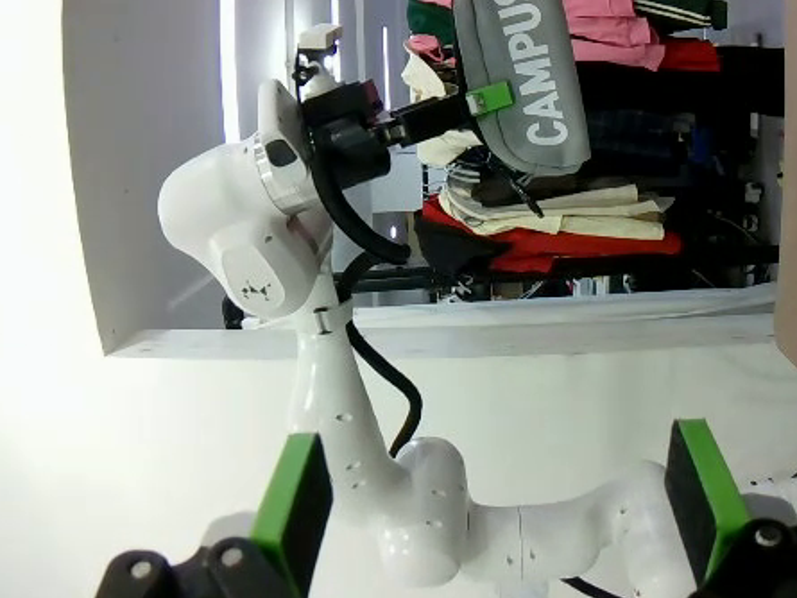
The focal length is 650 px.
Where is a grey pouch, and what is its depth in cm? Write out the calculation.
Location: (513, 36)
Edges: (464, 72), (570, 52)
Span in the image = √((570 − 464)² + (72 − 52)²) = 108 px
Real span ≈ 9.4 cm
Distance from the camera = focal length × real span ÷ span in the image = 650 × 9.4 ÷ 108 = 56.6 cm
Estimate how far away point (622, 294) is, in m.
2.53
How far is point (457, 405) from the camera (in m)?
1.88
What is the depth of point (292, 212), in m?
0.58
